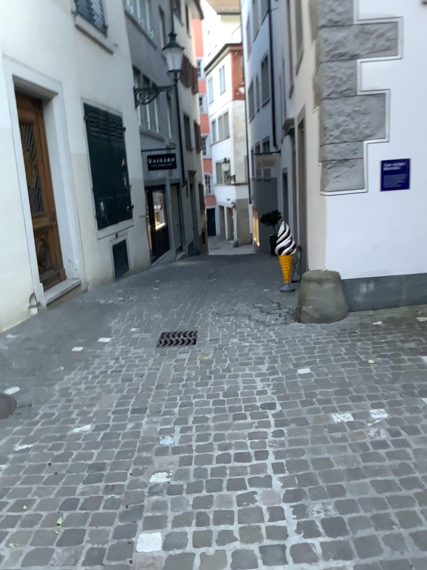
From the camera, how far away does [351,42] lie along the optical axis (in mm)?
4191

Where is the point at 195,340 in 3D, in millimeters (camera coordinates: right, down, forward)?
(-153, 564, 4297)

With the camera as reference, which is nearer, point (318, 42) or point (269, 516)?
point (269, 516)

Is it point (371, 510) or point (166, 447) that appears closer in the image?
point (371, 510)

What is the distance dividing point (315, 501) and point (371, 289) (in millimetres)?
3060

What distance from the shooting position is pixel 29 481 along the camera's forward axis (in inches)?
88.7

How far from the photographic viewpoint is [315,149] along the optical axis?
4.45m

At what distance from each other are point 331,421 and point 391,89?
3184 mm

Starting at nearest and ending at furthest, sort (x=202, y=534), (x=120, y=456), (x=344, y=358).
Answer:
(x=202, y=534) → (x=120, y=456) → (x=344, y=358)

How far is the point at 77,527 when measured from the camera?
1.91m

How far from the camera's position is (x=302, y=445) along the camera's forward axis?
2.34 metres

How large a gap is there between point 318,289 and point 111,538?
123 inches

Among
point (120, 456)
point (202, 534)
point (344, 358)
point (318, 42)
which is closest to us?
point (202, 534)

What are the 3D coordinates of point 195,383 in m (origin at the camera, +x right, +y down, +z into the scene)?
(-0.12, 0.73, 3.31)

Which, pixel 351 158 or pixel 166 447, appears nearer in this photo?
pixel 166 447

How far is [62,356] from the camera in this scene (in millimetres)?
4090

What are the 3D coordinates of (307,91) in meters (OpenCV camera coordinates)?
(0.91, -1.81, 4.56)

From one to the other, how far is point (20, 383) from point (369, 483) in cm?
259

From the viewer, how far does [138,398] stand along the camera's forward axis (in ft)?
10.3

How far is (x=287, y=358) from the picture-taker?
3.59 m

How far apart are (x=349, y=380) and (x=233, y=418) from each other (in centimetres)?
84

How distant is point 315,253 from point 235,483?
116 inches

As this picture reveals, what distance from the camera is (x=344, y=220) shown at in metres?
4.53
